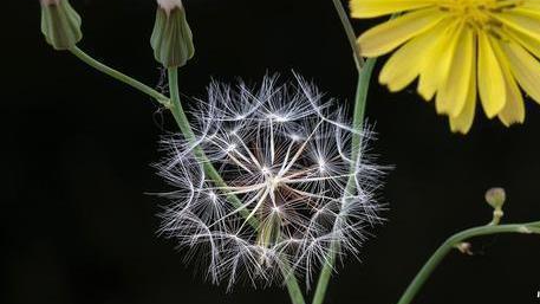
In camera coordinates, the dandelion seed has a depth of 6 inches.
